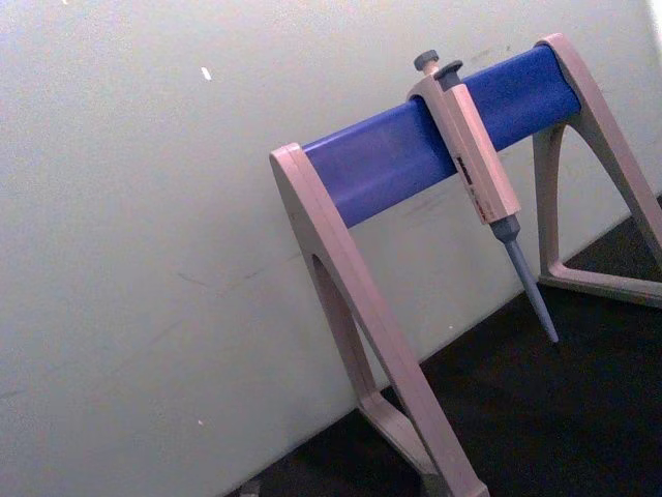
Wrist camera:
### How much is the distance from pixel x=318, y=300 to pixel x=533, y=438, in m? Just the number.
0.235

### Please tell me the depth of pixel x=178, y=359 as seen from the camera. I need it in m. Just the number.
0.400

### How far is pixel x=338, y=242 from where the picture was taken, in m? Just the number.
0.281

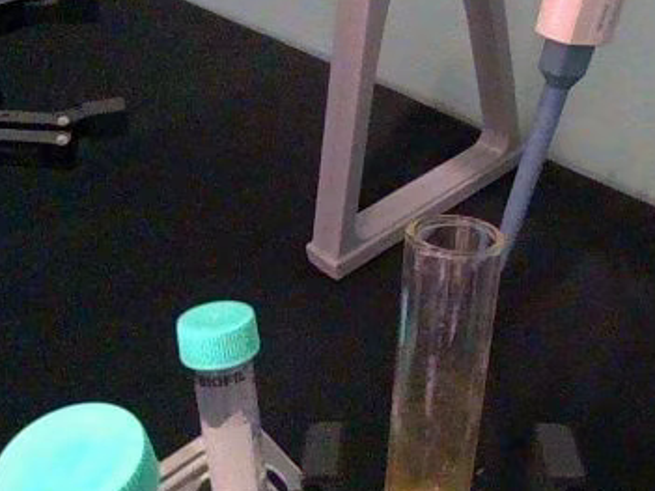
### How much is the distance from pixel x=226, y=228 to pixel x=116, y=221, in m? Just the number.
0.069

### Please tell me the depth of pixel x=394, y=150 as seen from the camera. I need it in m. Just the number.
0.497

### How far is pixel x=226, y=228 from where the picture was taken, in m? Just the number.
0.445

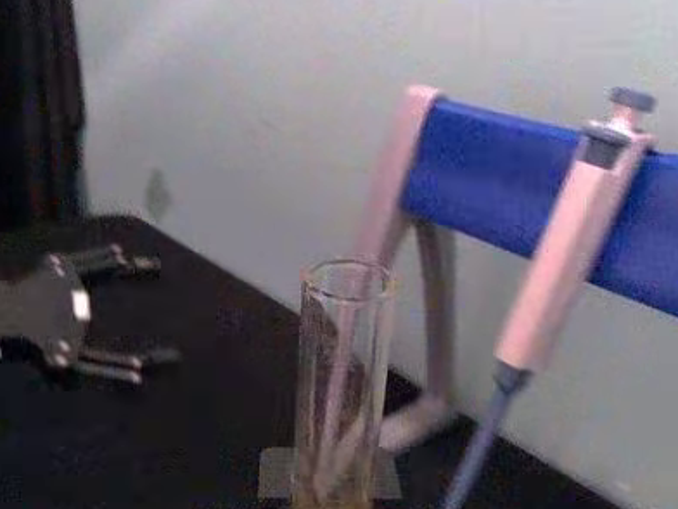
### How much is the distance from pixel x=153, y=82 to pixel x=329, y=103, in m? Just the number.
0.304

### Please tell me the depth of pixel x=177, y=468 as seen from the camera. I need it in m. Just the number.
0.476

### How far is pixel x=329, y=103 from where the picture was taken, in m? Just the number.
0.614

